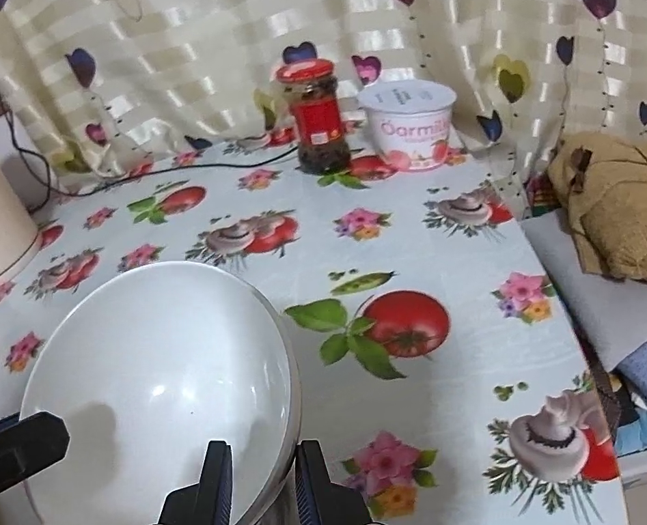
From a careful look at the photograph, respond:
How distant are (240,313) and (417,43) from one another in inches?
20.95

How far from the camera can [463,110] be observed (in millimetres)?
530

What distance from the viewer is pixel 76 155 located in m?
0.591

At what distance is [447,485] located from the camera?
215 millimetres

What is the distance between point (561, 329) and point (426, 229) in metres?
0.162

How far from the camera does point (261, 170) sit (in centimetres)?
54.9

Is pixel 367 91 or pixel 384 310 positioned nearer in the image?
pixel 384 310

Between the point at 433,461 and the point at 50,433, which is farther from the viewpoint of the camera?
the point at 433,461

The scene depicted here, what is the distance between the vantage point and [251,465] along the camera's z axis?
13.2cm

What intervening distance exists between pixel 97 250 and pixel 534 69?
64.8cm

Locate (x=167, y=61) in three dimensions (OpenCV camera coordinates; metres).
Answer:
(-0.200, -0.291, 0.511)

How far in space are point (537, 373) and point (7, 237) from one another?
0.640 metres

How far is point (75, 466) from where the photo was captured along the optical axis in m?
0.131

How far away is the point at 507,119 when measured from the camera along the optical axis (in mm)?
585

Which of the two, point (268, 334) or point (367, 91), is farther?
point (367, 91)

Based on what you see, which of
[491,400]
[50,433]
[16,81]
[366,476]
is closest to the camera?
[50,433]

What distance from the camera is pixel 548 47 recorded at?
18.45 inches

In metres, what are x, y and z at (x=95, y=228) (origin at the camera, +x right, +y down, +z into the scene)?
(-0.314, -0.059, 0.528)

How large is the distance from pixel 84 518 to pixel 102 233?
0.469 m

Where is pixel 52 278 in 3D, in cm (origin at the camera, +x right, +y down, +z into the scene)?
(-33.9, 0.8, 45.4)

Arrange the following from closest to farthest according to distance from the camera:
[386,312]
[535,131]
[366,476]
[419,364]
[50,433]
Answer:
[50,433] → [366,476] → [419,364] → [386,312] → [535,131]

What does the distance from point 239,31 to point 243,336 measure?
511 millimetres

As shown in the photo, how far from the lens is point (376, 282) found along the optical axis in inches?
13.90
